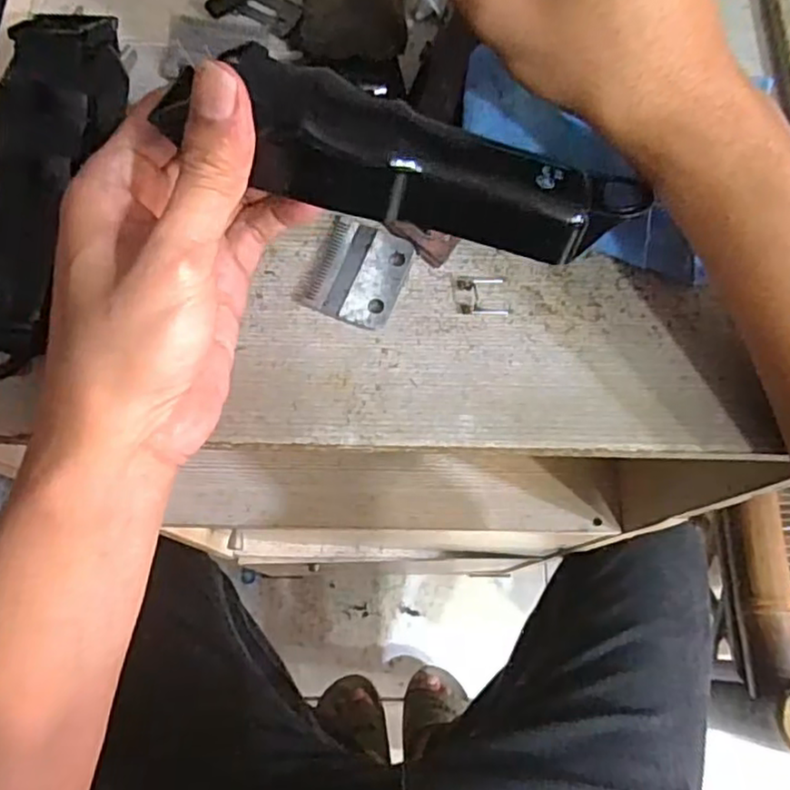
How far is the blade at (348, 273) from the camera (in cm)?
29.8
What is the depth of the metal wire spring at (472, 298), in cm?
29.5
